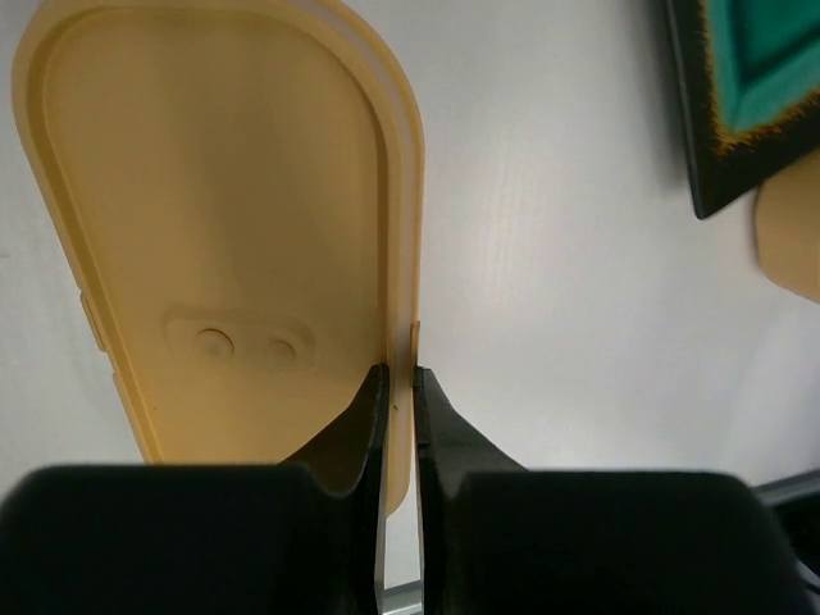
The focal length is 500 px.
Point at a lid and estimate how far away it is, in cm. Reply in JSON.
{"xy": [223, 147], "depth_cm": 11.9}
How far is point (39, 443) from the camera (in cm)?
20.0
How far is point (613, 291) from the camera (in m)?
0.269
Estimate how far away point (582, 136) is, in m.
0.220
